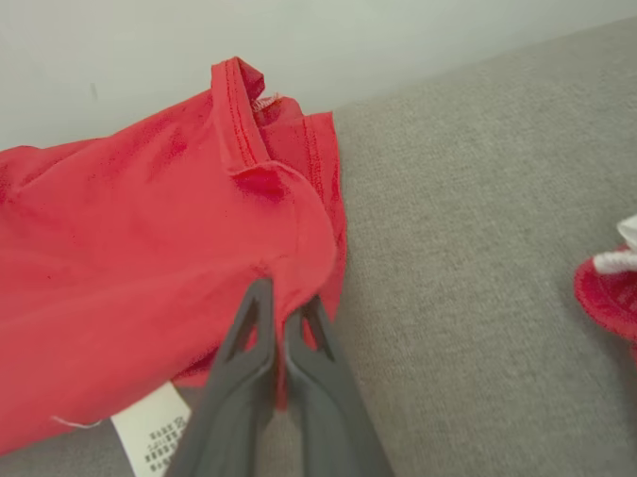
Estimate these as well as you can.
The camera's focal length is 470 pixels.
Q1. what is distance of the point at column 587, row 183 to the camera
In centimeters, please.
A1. About 22.1cm

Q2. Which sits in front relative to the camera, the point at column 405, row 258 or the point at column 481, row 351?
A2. The point at column 481, row 351

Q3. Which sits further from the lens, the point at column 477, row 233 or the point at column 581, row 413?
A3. The point at column 477, row 233

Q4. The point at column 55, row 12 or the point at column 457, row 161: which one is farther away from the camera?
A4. The point at column 55, row 12

